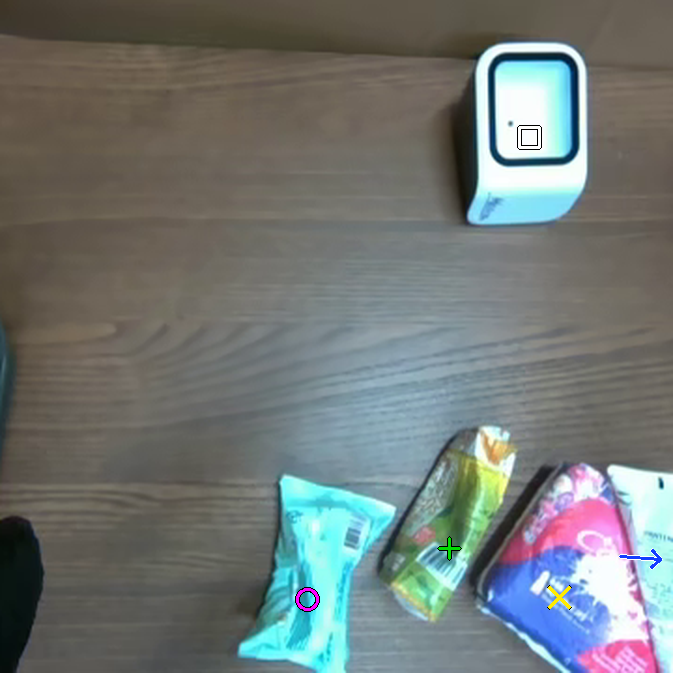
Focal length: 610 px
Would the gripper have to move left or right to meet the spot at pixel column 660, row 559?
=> right
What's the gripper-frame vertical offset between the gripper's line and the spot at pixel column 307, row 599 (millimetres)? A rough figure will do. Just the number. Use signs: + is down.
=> 269
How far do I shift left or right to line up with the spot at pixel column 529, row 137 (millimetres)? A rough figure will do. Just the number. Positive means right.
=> 138
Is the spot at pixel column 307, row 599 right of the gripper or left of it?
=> left
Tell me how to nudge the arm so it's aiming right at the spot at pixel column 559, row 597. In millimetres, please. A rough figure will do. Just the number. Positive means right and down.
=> (139, 260)
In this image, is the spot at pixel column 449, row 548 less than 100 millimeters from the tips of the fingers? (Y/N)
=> N
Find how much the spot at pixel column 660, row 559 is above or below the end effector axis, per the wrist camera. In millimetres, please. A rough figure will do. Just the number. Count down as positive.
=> 270
